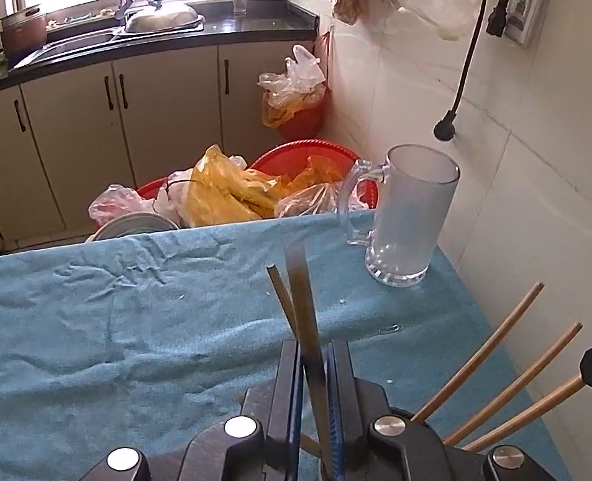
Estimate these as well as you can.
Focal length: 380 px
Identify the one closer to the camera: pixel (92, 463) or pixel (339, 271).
Closer: pixel (92, 463)
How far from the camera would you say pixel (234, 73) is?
I'd estimate 123.6 cm.
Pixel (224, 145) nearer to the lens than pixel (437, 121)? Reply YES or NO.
NO
